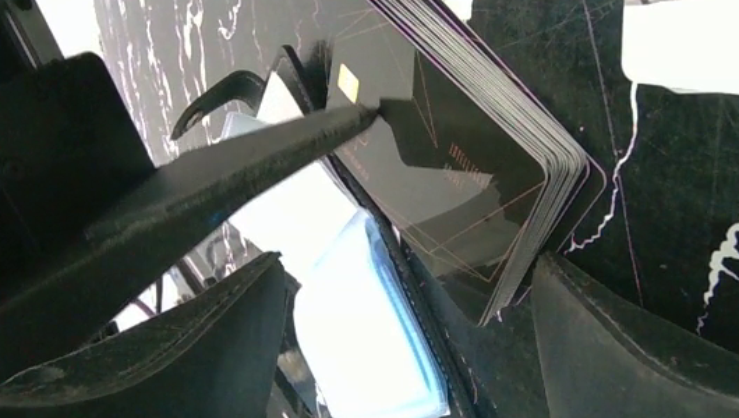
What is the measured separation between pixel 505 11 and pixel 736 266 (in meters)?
0.075

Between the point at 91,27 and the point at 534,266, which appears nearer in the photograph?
the point at 534,266

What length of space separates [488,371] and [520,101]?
0.090 meters

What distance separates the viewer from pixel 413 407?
0.214 metres

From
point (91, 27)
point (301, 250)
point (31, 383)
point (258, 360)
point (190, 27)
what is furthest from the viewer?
point (91, 27)

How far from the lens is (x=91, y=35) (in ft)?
2.214

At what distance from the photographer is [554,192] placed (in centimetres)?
12.6

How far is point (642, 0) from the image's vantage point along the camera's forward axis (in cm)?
8.7

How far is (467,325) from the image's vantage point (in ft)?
0.618

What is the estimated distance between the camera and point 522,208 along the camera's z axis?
0.129 meters

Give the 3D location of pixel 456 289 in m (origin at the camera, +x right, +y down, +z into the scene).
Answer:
(0.023, 0.021, 0.157)

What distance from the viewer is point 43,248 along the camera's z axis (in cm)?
15.4

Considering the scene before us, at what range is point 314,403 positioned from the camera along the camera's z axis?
34.5 cm

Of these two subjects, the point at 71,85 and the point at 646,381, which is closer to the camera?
the point at 646,381

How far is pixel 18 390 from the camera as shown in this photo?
0.067 meters

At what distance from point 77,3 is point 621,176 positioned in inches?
26.84

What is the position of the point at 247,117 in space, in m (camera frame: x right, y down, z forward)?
(-0.043, -0.033, 0.219)

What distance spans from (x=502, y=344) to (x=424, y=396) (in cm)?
4.3

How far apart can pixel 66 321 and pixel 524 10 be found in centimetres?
12.3

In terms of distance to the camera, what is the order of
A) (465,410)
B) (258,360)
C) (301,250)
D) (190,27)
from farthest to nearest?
(190,27)
(301,250)
(465,410)
(258,360)

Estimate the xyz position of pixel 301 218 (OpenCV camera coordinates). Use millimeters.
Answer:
(-27, 3, 250)

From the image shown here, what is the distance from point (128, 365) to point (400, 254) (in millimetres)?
136

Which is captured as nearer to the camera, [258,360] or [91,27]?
[258,360]
